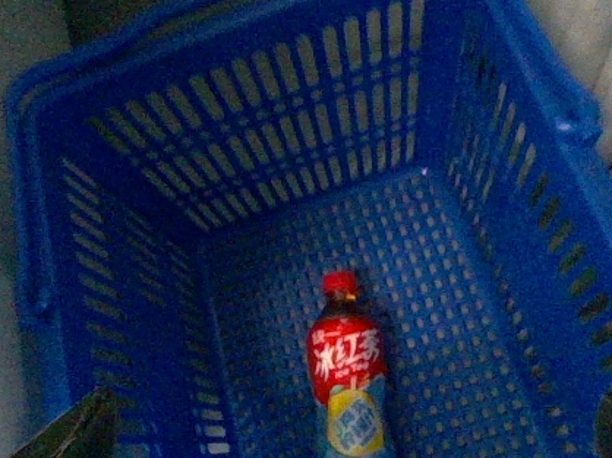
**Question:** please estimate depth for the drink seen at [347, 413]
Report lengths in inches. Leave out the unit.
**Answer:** 17.7

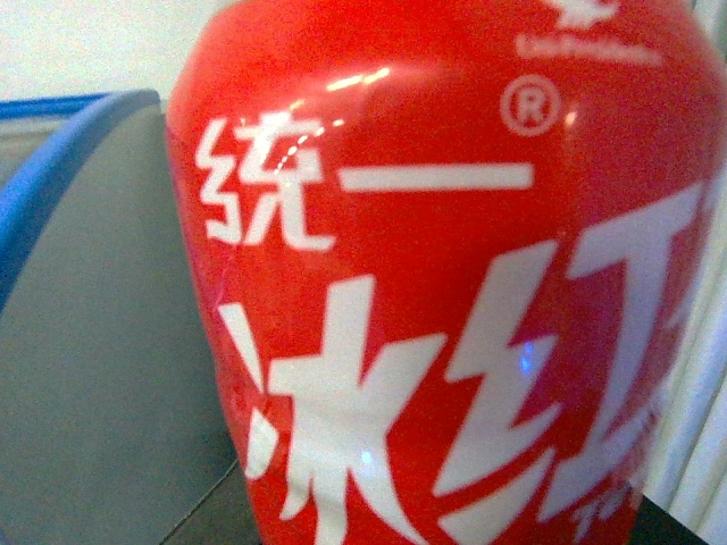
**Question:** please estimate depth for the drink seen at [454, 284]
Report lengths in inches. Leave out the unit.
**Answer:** 2.8

